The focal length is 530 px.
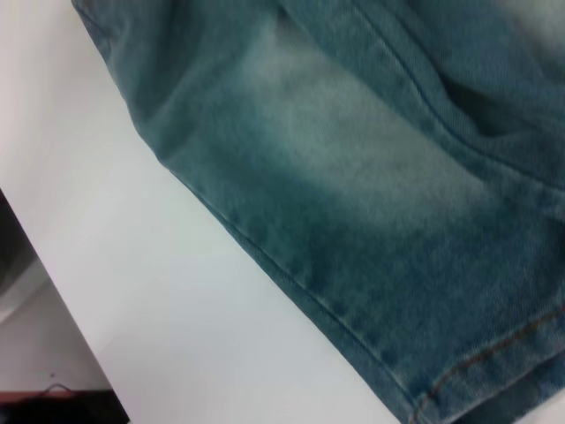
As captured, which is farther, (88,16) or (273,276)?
(88,16)

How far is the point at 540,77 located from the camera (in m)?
0.254

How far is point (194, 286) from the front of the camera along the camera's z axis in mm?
327

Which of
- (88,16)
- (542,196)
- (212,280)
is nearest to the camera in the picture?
(542,196)

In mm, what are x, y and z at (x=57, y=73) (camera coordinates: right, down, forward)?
(-195, -118, 458)

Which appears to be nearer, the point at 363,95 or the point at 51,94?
the point at 363,95

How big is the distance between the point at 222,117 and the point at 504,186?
7.20 inches

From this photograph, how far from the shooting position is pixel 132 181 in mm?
378

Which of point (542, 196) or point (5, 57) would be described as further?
point (5, 57)

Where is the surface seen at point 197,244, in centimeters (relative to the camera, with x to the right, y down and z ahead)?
(-5.7, 1.9, 33.4)

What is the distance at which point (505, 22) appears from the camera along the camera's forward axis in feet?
0.886

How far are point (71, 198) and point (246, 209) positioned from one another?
0.164 metres

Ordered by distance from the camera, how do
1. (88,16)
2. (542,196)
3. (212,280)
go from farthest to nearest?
(88,16)
(212,280)
(542,196)

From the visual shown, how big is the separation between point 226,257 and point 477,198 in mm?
146

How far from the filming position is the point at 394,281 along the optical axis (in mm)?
265

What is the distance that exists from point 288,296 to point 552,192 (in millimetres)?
140

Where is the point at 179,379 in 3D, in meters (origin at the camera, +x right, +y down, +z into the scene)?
(-0.064, 0.097, 0.315)

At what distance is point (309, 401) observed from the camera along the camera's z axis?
0.272 m

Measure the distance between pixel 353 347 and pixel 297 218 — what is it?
0.077m

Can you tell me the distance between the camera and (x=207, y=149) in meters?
0.350

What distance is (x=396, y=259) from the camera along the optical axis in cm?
26.8

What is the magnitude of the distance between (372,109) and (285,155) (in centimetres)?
5.8

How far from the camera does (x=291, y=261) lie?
0.295 metres
